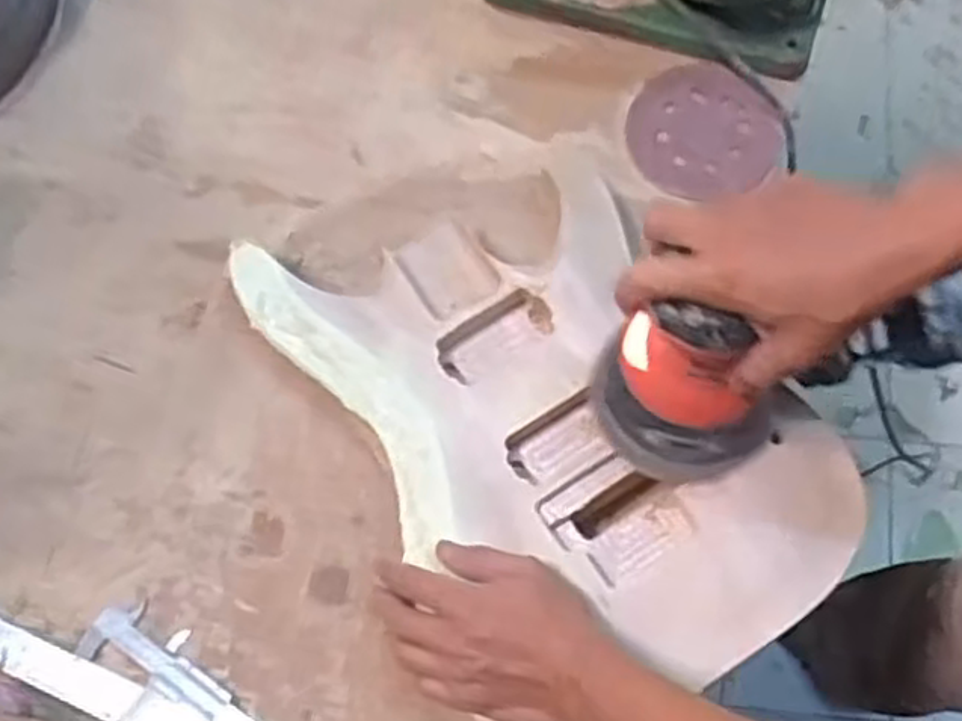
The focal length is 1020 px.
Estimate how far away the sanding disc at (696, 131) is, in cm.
81.1
